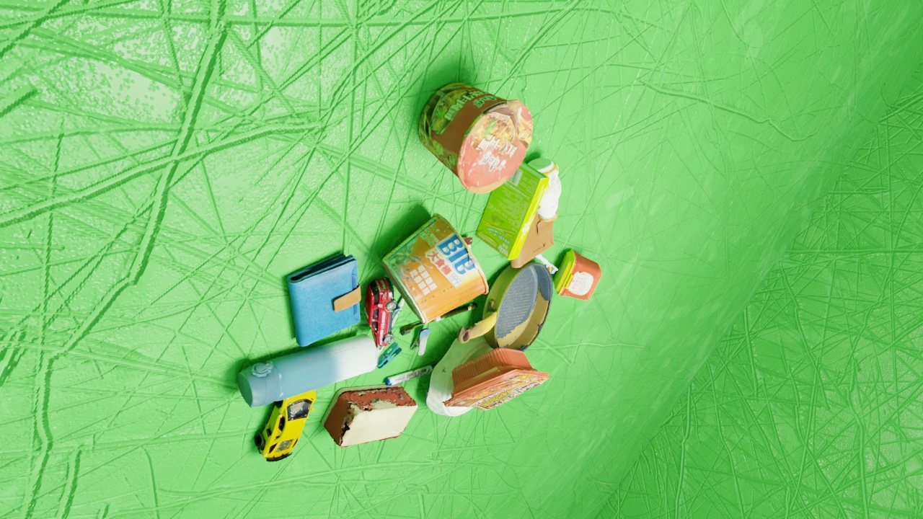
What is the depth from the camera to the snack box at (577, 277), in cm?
142.0
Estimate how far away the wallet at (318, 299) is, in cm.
97.0
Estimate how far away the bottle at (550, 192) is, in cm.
115.8
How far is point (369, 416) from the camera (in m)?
1.155
